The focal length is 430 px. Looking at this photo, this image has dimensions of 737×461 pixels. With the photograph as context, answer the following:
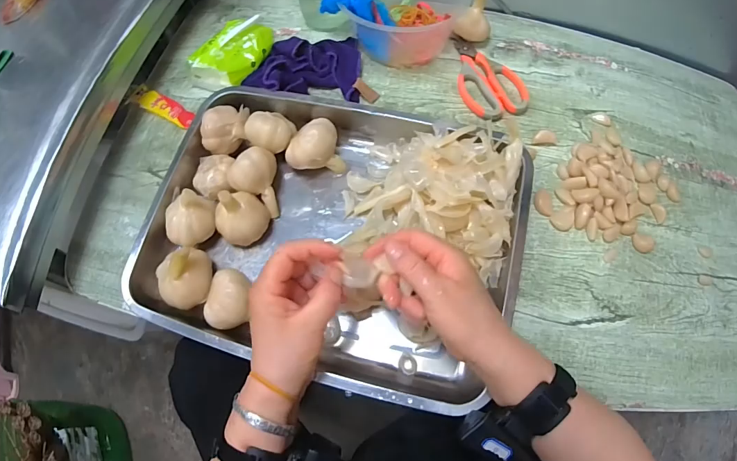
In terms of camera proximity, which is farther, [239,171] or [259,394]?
[239,171]

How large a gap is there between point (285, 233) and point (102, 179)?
291 millimetres

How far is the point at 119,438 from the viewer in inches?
31.73

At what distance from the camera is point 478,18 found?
510mm

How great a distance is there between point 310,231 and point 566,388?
29.8cm

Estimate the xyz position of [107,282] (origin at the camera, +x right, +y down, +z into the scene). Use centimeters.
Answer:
(-31.8, 6.3, 44.6)

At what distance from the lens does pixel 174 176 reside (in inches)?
17.87

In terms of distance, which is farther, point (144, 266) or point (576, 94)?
point (576, 94)

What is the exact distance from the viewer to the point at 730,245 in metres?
0.417

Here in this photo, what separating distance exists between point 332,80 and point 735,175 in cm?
59.9

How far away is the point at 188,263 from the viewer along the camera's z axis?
1.283 ft

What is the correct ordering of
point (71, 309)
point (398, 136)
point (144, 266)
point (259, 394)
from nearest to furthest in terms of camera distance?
1. point (259, 394)
2. point (144, 266)
3. point (398, 136)
4. point (71, 309)

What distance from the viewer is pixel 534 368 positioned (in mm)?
298

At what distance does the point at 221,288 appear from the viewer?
394 mm

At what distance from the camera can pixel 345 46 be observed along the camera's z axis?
0.525 m

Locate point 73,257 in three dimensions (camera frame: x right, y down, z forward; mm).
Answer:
(-387, 35, 460)

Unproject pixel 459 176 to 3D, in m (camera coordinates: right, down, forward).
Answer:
(0.086, -0.052, 0.398)

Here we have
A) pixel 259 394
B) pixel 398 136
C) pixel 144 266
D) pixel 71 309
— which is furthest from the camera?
pixel 71 309

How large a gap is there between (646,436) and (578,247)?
746 millimetres

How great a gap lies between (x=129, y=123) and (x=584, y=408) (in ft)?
2.118

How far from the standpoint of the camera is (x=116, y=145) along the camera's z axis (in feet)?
1.714

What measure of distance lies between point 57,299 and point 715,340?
3.893 ft
